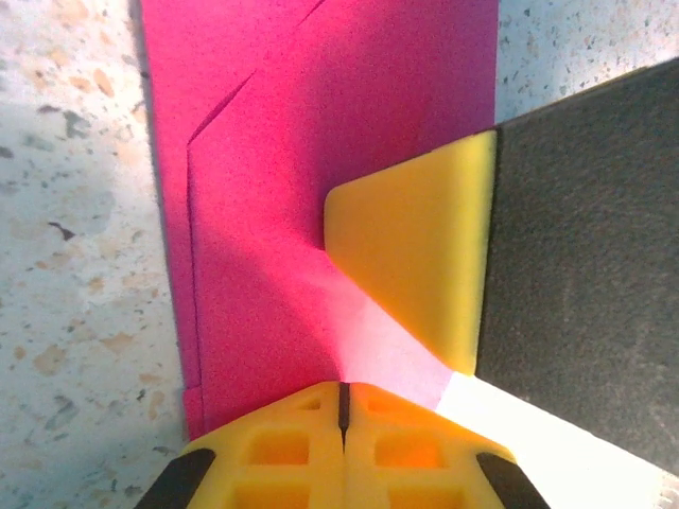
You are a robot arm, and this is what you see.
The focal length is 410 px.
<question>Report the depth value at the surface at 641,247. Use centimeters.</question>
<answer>4.4</answer>
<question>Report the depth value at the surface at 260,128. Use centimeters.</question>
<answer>7.5</answer>
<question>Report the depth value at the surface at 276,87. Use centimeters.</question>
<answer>7.5</answer>
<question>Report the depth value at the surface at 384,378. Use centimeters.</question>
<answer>10.4</answer>
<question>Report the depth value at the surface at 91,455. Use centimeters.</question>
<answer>6.5</answer>
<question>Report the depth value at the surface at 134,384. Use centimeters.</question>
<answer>6.8</answer>
